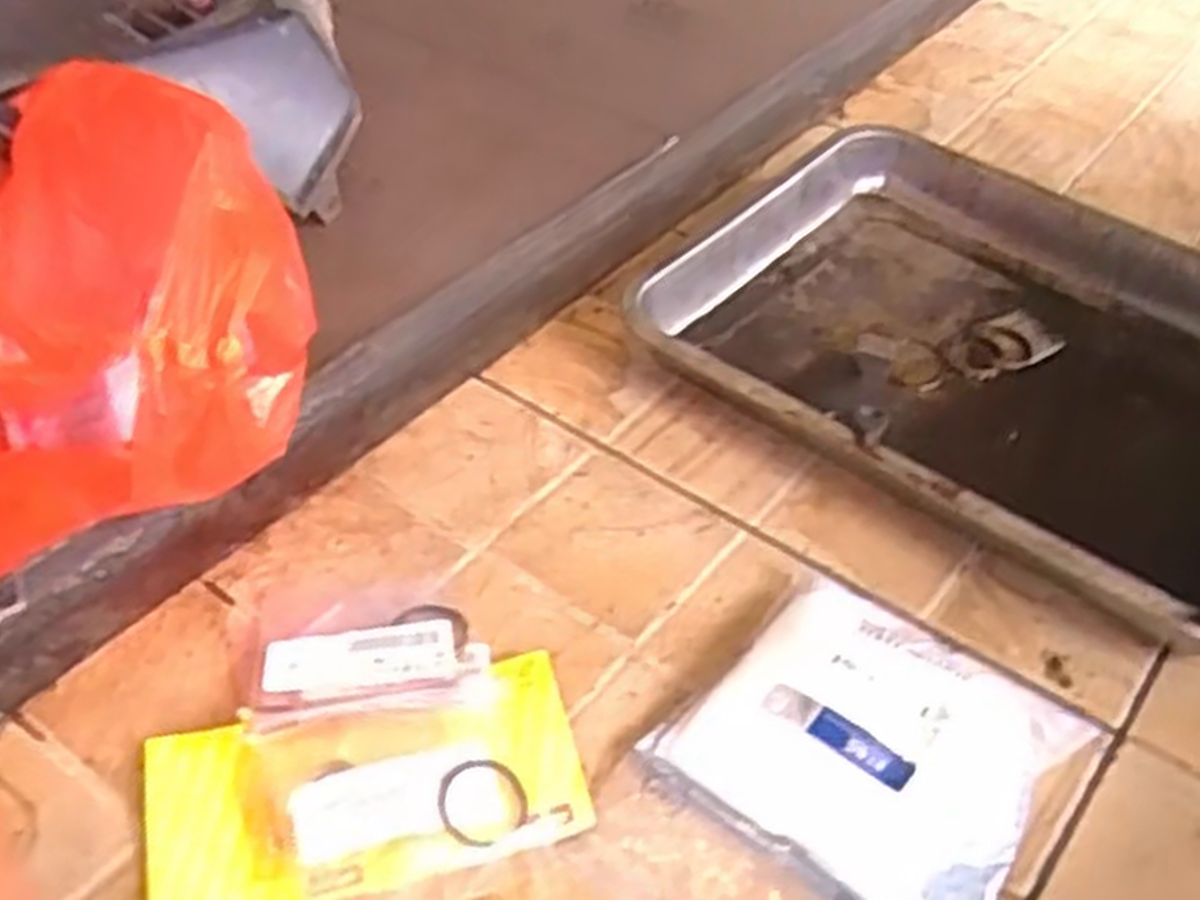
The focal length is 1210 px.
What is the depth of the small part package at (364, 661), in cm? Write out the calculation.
Endpoints: (247, 696), (490, 659)
Physical size ≈ 11.3 cm
Size in pixels = √((490 − 247)² + (696 − 659)²) = 246 px
Depth = focal length × physical size ÷ size in pixels = 1210 × 11.3 ÷ 246 = 55.6 cm
